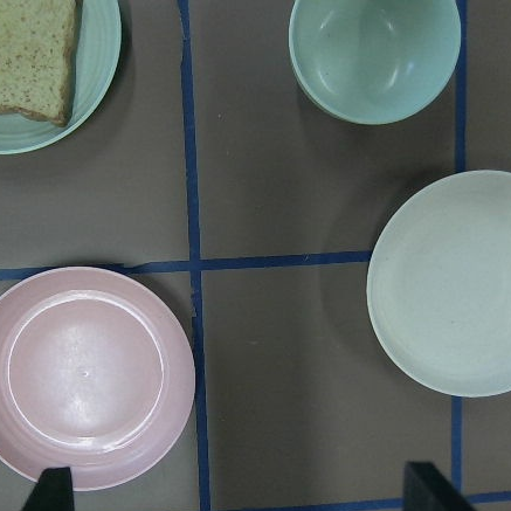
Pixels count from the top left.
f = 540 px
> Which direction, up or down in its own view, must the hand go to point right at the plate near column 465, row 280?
up
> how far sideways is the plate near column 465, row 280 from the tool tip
right 23.4 centimeters
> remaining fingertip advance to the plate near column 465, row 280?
34.1 centimeters
